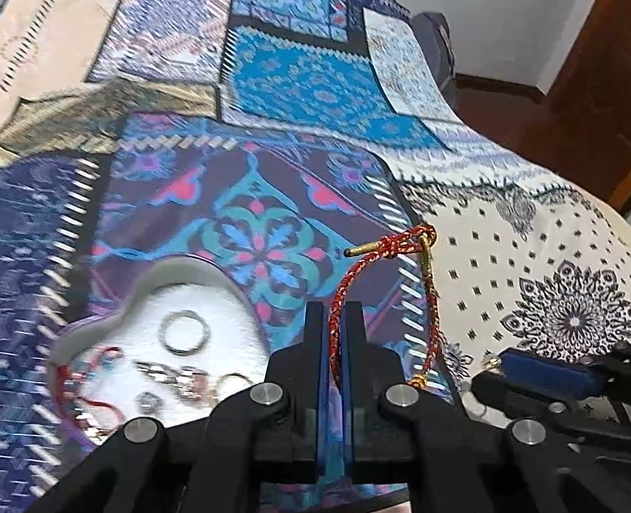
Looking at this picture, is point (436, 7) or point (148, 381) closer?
point (148, 381)

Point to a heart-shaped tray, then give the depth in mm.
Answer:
(177, 279), 182 mm

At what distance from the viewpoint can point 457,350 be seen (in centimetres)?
24.0

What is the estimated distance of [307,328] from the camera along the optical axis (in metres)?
0.109

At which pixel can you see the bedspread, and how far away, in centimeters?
[5, 217], 19.1 centimeters

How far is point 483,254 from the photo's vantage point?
0.278 m

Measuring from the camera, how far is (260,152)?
0.892 ft

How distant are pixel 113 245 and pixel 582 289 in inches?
12.28

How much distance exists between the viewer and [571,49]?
160.6 cm

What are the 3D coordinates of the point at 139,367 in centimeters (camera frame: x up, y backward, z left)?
(-4.9, -15.8, 7.5)

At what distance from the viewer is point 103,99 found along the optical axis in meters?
0.315

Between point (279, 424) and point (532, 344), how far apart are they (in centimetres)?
22.9

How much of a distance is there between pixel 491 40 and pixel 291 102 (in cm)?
167.1

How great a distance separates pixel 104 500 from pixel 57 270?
16.3cm

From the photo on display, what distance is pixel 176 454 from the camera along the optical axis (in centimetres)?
6.9

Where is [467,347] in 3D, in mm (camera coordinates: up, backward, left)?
(-60, -242, -96)

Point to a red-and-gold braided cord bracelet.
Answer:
(388, 250)

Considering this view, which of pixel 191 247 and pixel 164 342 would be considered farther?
pixel 191 247

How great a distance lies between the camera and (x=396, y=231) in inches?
10.07
